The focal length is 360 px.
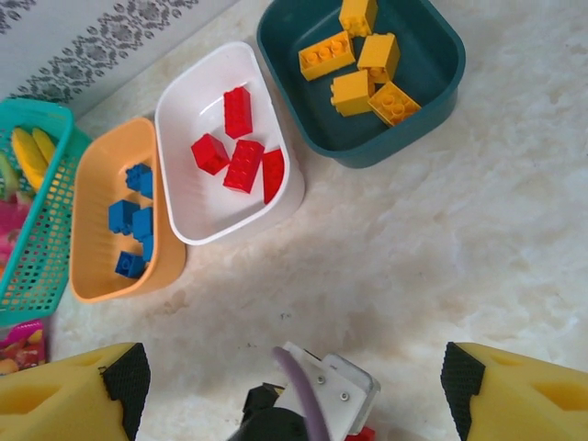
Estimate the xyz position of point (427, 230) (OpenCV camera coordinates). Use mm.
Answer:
(129, 6, 350)

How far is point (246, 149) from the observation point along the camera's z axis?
45.0cm

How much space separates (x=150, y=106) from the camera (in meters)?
0.602

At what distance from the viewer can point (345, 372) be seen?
0.788 ft

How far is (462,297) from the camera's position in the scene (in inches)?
12.67

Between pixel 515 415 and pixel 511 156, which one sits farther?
pixel 511 156

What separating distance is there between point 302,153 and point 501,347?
285 mm

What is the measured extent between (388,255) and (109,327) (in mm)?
410

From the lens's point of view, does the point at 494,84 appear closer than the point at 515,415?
No

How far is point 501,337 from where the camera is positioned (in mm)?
301

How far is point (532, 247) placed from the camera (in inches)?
12.06

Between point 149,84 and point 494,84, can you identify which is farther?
point 149,84

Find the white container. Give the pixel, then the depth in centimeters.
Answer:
[220,147], 48.3 centimeters

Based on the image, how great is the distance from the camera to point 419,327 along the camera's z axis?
33.2cm

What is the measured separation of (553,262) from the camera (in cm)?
29.7

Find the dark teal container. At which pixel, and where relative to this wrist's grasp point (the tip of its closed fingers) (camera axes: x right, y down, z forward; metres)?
(363, 73), offset (0.074, -0.197, 0.292)

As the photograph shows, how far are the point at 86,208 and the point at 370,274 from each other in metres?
0.420

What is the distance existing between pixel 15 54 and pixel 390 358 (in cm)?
69.5

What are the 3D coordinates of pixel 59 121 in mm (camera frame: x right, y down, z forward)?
(-384, -168, 584)
